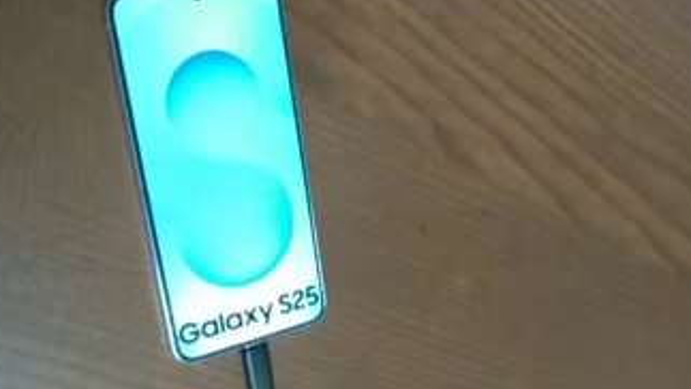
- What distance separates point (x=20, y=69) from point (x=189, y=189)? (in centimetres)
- 7.5 cm
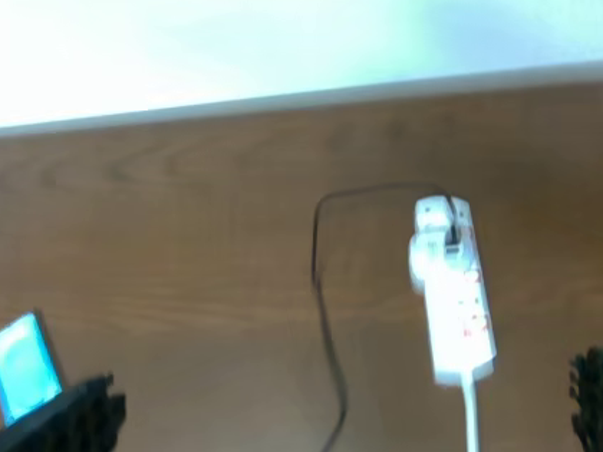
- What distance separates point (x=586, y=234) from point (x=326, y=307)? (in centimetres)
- 33.4 cm
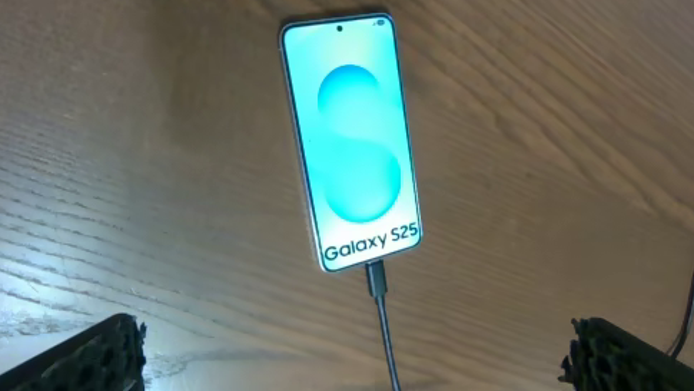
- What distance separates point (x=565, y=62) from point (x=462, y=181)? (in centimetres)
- 12.3 cm
